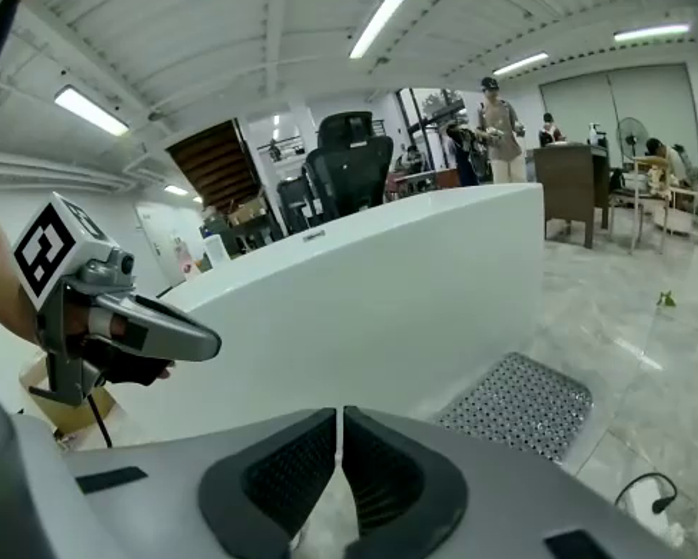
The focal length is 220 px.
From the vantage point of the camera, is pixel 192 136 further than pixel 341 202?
Yes

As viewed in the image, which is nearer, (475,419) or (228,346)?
(228,346)

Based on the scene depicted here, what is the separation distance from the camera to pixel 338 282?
41.6cm

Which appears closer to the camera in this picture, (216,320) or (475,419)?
(216,320)

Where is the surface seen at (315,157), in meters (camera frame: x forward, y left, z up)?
(1.015, 0.161, 0.609)

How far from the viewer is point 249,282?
0.361 metres

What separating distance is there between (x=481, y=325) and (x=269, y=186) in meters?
4.094

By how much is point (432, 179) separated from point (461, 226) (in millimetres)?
4609

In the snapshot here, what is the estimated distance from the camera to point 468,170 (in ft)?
12.347

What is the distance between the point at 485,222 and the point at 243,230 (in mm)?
3548

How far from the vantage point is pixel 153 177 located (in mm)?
3657

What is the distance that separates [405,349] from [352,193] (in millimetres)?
965

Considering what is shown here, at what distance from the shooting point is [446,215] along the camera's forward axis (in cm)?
46.8

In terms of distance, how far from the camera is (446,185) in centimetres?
435.8

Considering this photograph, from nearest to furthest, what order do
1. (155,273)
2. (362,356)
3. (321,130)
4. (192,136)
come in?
1. (362,356)
2. (321,130)
3. (192,136)
4. (155,273)

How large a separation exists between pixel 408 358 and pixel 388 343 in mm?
90

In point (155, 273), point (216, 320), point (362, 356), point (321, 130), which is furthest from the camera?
point (155, 273)

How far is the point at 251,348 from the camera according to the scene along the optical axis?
0.386 m

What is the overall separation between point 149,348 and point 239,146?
17.082 ft

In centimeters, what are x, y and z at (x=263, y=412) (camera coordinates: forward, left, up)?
(42.5, 19.8, -30.7)

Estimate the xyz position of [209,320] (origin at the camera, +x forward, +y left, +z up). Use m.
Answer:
(0.348, 0.255, -0.071)

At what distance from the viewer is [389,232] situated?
1.408 feet

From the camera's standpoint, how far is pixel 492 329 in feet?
2.097
